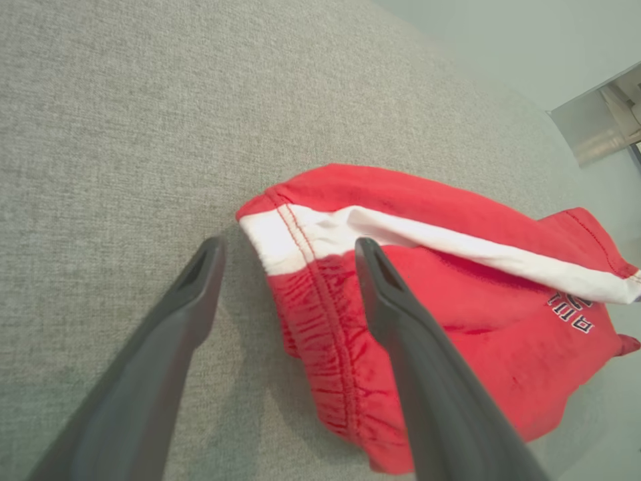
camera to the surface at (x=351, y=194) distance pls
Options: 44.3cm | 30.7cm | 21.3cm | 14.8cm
14.8cm
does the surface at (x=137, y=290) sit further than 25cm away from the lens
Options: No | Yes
No
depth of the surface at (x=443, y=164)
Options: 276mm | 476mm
276mm
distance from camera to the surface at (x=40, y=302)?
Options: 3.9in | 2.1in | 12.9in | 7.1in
3.9in
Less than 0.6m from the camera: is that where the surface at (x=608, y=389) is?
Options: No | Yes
Yes
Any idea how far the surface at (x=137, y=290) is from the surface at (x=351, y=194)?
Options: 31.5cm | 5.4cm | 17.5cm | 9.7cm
9.7cm
